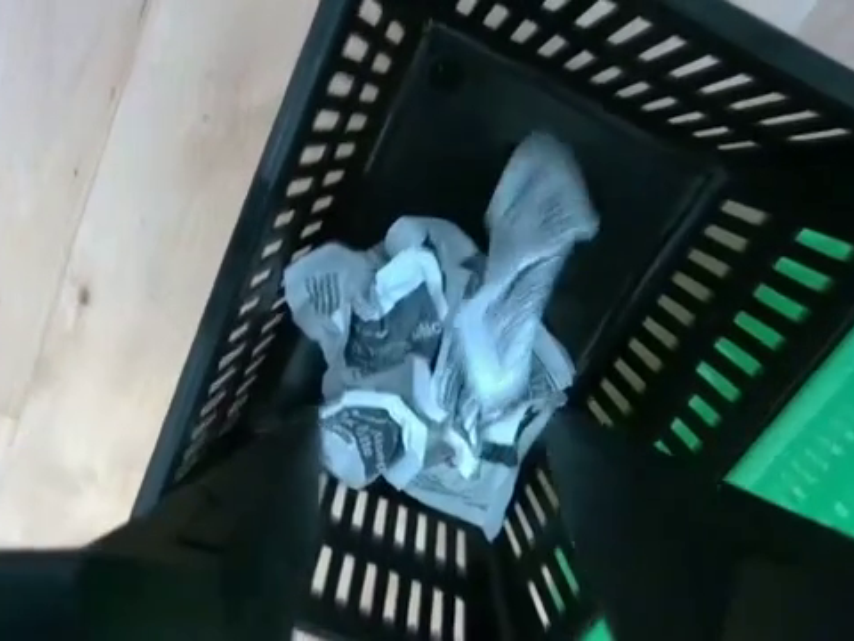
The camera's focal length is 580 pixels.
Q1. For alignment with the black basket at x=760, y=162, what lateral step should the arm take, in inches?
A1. Best guess: 2.8 inches right.

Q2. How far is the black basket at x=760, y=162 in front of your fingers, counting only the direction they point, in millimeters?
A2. 32 millimeters or so.

